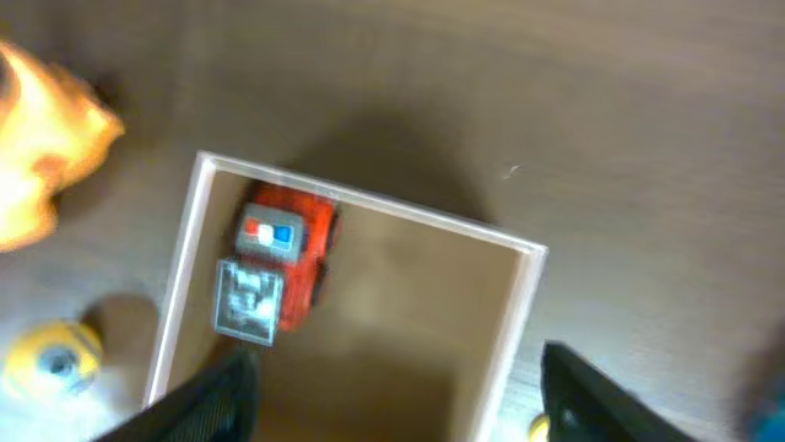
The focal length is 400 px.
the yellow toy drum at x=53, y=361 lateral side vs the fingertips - Left
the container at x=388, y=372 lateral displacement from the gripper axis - Left: 0.002 metres
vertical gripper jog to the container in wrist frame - Down: 0.174 metres
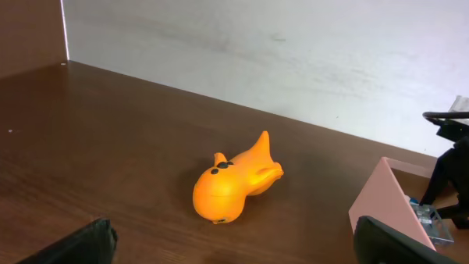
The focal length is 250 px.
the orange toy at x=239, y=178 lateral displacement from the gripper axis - Right: 0.004 metres
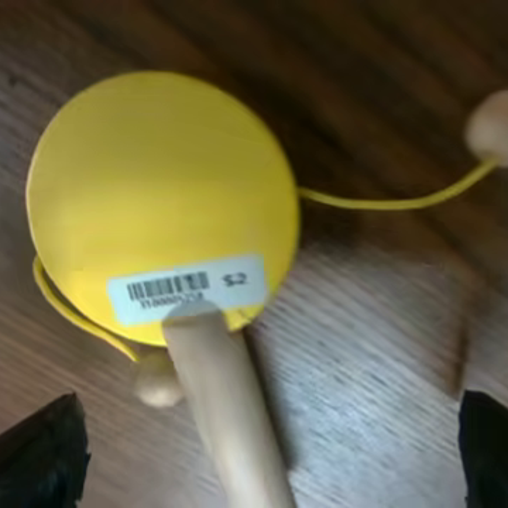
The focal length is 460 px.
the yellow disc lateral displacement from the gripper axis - Left: 0.017 metres
